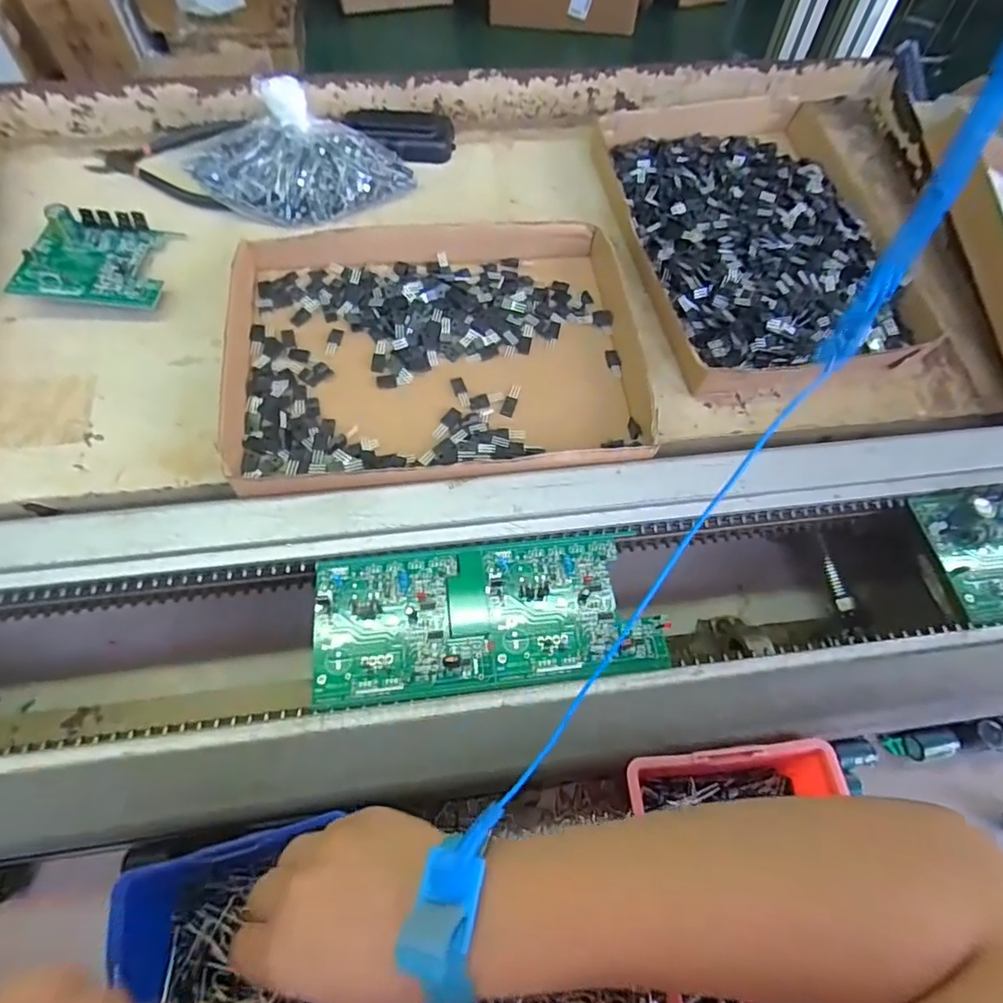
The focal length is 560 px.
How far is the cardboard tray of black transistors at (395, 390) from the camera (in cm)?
44.2
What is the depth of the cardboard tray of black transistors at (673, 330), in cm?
52.2
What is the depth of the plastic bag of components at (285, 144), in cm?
49.4
